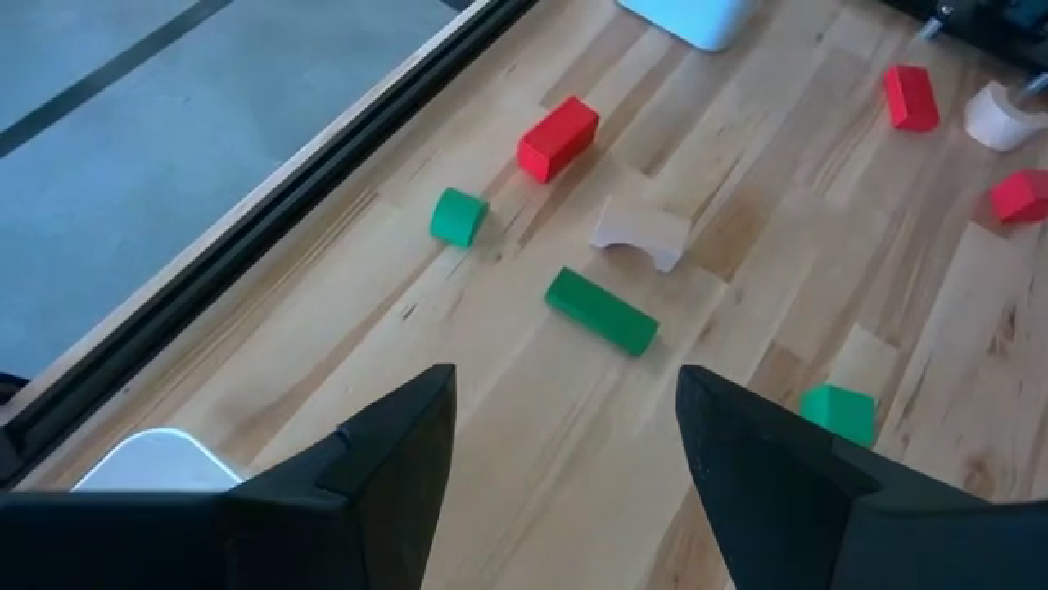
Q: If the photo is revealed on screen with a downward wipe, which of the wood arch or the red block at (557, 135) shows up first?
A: The red block.
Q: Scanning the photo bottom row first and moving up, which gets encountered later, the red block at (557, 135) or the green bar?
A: The red block.
